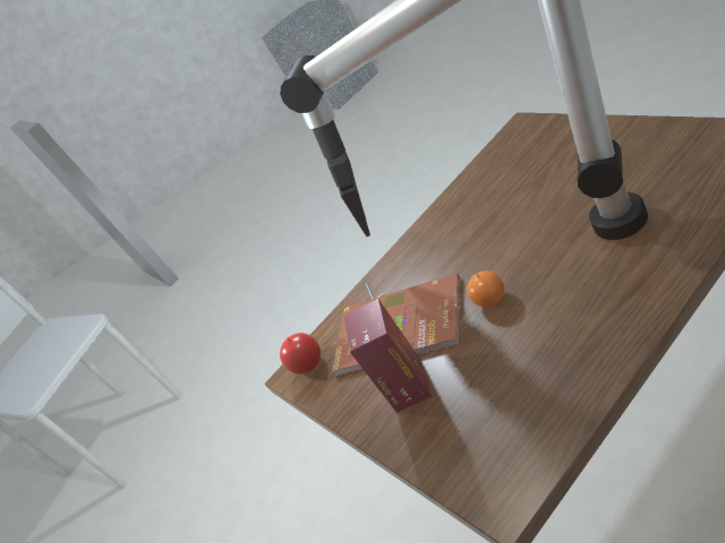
> At what distance from the camera does the box located at (386, 355) appear?
The depth is 106.5 centimeters.
> What's the distance to the spot at (44, 424) from the camera position?
It's about 221.2 centimeters away.
> Which object has the greater depth, the spot at (682, 235) or the spot at (301, 343)?
The spot at (301, 343) is more distant.
> I'm trying to figure out if the spot at (556, 60) or the spot at (401, 303) is closer to the camera. Which?
The spot at (556, 60) is closest.
